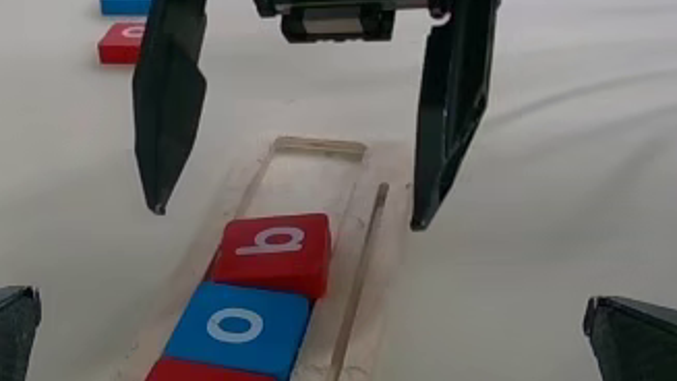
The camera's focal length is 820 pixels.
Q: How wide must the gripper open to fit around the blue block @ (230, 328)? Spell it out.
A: Thirty millimetres.
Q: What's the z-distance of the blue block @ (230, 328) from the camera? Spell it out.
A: One hundred ninety-seven millimetres.
